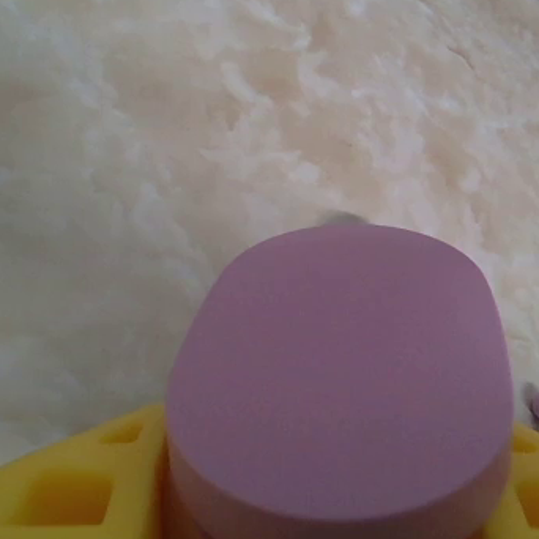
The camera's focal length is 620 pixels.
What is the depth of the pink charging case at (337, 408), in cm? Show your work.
Actual size ≈ 3.7 cm
Endpoints: (165, 412), (514, 404)
Size in the image = √((514 − 165)² + (412 − 404)²) = 349 px
Depth = focal length × actual size ÷ size in the image = 620 × 3.7 ÷ 349 = 6.6 cm
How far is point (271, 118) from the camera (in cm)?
33.5
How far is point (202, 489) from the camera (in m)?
0.059
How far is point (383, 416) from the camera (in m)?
0.063
